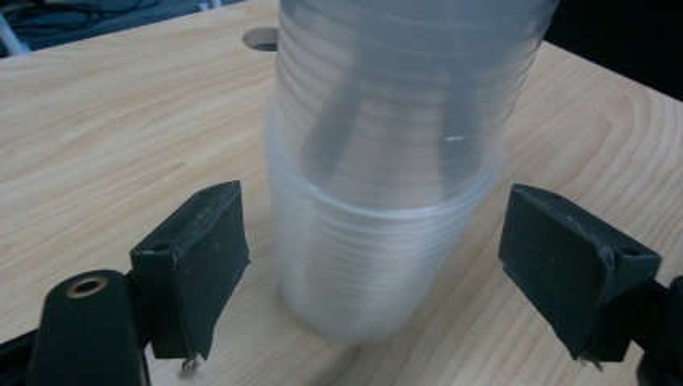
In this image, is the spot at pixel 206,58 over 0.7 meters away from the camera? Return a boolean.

false

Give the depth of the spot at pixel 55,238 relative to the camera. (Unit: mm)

~179 millimeters

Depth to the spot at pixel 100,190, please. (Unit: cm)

~20.1 centimeters

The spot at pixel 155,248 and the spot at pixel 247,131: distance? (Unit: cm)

~19.1 centimeters

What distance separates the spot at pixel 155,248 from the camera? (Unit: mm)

~65 millimeters

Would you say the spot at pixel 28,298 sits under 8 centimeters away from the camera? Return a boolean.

false

